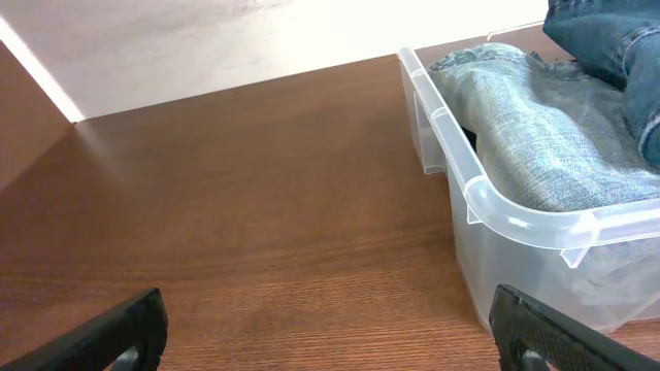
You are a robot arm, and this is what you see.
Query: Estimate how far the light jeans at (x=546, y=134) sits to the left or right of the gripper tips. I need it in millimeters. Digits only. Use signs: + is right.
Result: +126
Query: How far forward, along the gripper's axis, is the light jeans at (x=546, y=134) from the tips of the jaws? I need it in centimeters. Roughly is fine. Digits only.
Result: 12
